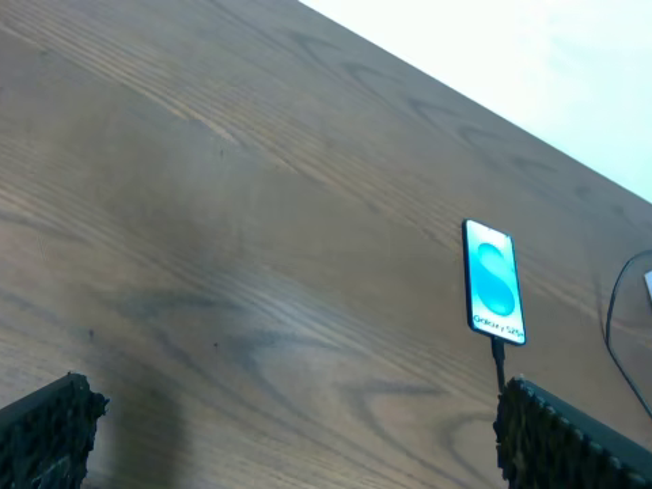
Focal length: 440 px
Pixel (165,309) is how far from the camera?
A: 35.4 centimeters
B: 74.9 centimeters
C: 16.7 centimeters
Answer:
A
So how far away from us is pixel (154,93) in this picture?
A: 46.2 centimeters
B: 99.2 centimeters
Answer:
A
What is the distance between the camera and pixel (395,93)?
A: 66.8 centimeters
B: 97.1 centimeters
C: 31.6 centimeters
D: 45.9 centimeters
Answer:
A
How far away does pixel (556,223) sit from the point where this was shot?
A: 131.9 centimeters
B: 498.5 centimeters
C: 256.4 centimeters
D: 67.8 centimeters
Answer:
D
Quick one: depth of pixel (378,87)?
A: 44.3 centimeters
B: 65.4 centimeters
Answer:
B
